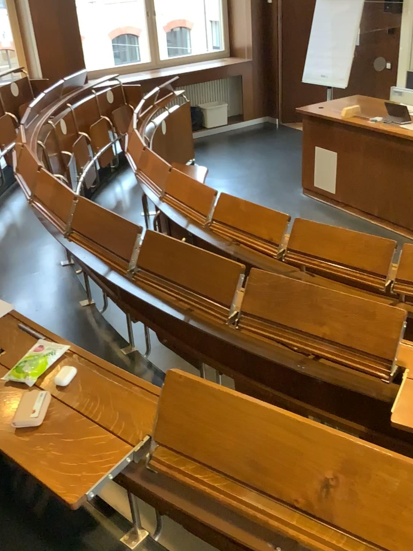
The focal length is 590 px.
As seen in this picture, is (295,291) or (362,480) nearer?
(362,480)

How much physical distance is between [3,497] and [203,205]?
1.90 metres

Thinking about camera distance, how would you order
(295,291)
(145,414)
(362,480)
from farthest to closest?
(295,291)
(145,414)
(362,480)

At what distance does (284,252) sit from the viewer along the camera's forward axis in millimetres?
2943

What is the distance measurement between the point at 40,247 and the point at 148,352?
1.74m

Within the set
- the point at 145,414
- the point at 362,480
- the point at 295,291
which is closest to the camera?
the point at 362,480

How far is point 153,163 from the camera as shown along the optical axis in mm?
4060

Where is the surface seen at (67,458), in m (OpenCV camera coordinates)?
(-0.30, 0.40, 1.29)

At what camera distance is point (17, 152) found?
13.3ft

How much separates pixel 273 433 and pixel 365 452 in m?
0.17

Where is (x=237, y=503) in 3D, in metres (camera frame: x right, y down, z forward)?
(0.06, 0.44, 1.16)

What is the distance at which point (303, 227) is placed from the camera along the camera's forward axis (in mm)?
2844

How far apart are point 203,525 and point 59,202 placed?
211 centimetres

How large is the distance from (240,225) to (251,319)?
117 centimetres

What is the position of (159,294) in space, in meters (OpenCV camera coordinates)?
(-0.19, 0.08, 2.45)

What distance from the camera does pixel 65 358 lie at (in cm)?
159

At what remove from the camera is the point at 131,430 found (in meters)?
1.35

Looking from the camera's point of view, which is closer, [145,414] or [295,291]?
[145,414]

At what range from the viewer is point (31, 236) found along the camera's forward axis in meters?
4.81

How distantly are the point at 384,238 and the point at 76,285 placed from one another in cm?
219

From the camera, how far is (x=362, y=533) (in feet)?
3.38

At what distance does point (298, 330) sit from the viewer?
6.45 feet
